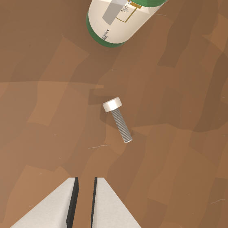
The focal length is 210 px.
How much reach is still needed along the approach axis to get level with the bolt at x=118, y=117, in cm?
16.3

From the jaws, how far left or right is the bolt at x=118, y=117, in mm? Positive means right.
20

